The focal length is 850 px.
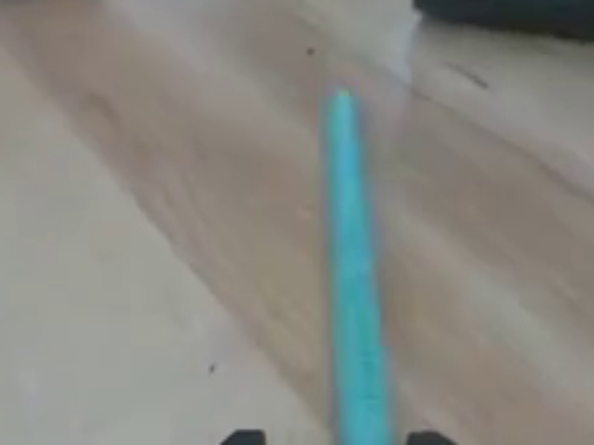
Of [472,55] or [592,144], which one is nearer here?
[592,144]

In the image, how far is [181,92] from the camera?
0.658ft

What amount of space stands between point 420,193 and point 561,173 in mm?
30

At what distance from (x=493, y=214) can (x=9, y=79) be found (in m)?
0.12

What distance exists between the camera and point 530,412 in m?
0.12

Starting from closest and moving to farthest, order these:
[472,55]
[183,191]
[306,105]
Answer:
[183,191]
[306,105]
[472,55]

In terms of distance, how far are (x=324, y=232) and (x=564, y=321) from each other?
45 millimetres

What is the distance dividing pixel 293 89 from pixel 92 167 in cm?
5.3

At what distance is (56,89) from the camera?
0.660 feet

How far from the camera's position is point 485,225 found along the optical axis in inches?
6.29

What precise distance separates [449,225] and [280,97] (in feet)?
0.19

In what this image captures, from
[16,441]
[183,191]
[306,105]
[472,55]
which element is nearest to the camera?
[16,441]

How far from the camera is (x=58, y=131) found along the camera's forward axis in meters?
0.18

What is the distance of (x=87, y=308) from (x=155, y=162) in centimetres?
4.6

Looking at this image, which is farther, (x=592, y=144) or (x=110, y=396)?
(x=592, y=144)

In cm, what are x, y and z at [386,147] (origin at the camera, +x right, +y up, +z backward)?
(1.9, 1.5, -18.2)

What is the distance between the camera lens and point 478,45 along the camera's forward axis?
223 millimetres

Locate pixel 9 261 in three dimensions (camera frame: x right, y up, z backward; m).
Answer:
(-0.051, -0.007, -0.149)

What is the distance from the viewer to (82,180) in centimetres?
17.0

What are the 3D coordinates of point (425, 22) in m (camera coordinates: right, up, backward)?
(0.034, 0.053, -0.235)

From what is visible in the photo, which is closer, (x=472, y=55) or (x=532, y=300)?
(x=532, y=300)

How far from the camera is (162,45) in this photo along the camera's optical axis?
222mm

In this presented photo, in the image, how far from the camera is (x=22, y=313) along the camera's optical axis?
138 mm
